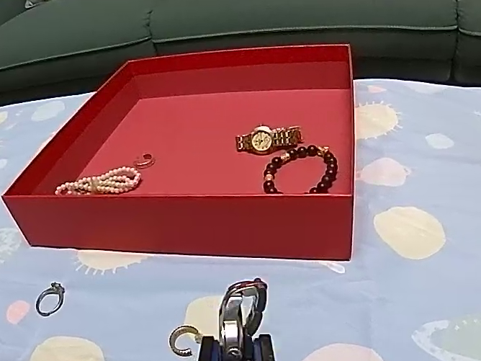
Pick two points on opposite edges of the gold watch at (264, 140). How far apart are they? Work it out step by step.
Physical span ≈ 5.4 cm
Endpoints: (236, 140), (302, 140)
Apparent span = 302 - 236 = 66 px
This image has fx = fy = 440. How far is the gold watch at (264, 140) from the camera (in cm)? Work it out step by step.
Distance = focal length × physical span / apparent span = 440 × 5.4 / 66 = 36.0 cm
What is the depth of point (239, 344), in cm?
11.6
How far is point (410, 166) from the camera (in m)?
0.32
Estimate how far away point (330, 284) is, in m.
0.25
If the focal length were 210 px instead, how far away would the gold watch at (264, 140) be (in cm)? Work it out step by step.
Distance = focal length × physical span / apparent span = 210 × 5.4 / 66 = 17.2 cm
